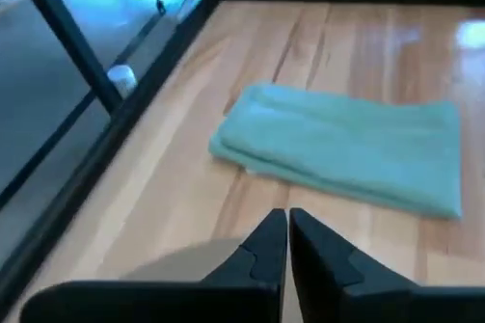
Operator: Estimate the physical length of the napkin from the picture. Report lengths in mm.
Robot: The object referred to as the napkin is roughly 249 mm long.
